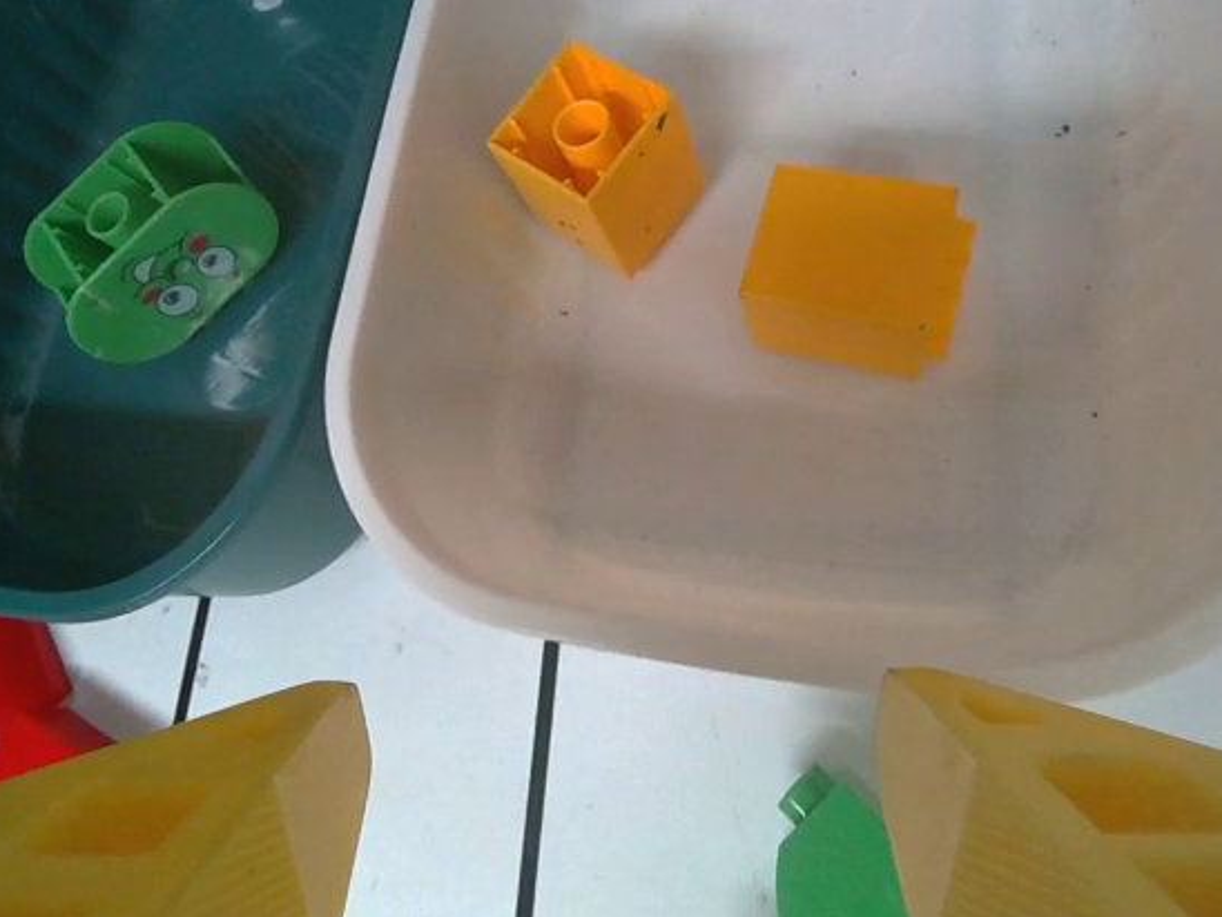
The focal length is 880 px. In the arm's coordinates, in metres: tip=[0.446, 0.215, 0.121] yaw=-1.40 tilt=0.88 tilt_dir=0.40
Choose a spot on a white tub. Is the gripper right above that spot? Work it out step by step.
White tub: pixel (1133, 413)
Going straight down, the gripper lands at: (749, 737)
Offset right in the picture: about 0.084 m
Offset up in the picture: about 0.060 m
Picture right, in the arm's axes = (cos(yaw), sin(yaw)) = (cos(-1.40), sin(-1.40)) = (0.170, -0.985)
Picture up, in the arm's axes = (-sin(yaw), cos(yaw)) = (0.985, 0.170)
Move = offset right * picture right + offset up * picture up = 0.084 * (0.170, -0.985) + 0.060 * (0.985, 0.170) = (0.073, -0.073) m
New position = tip + move = (0.446, 0.215) + (0.073, -0.073) = (0.519, 0.142) m
Distance to move = sqrt(0.073^2 + (-0.073)^2) = 0.103 m
Lined up (within 0.02 m)? 0.103 >= 0.02, so no
